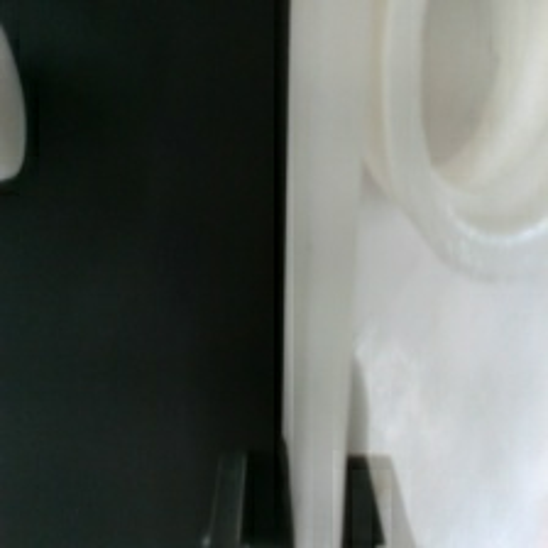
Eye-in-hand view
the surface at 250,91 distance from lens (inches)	4.1
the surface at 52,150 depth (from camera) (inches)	3.9
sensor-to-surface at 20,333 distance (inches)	4.1
